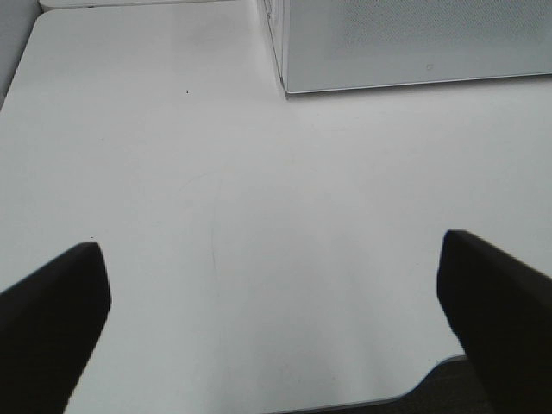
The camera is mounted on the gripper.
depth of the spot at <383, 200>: 45.7cm.
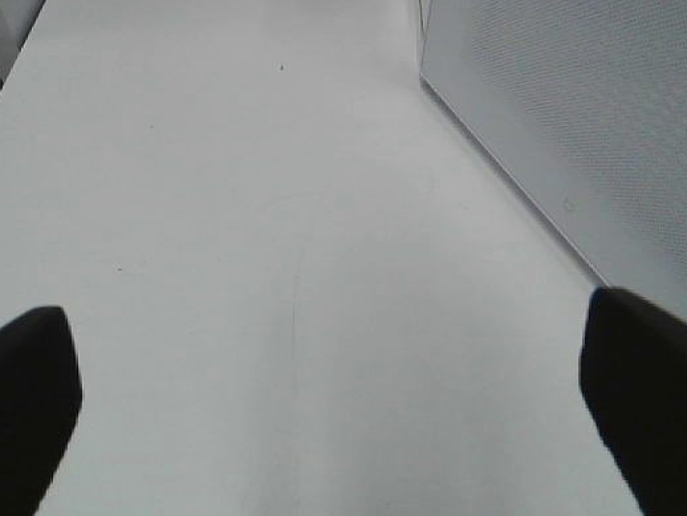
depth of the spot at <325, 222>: 46.4cm.
